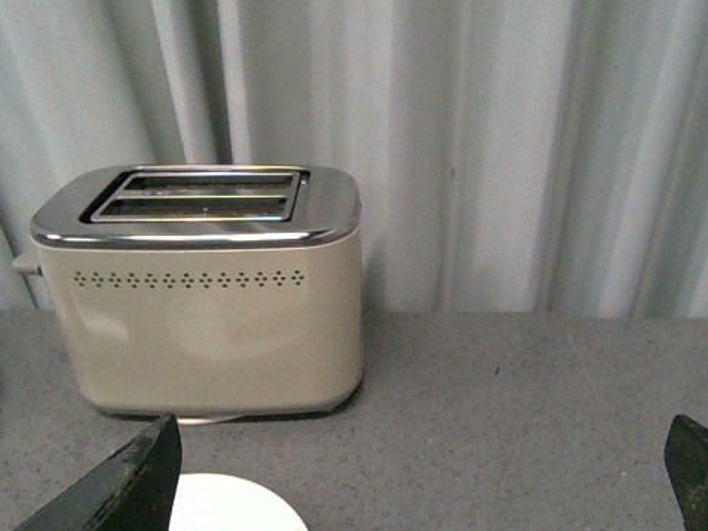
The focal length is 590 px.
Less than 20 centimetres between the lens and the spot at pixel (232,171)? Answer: no
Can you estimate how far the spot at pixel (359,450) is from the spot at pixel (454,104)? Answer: 35.2 centimetres
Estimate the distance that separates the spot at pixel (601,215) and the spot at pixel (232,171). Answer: 39.1 centimetres
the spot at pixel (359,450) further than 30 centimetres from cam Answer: yes
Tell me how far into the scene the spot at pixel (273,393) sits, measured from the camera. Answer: 48.8 centimetres
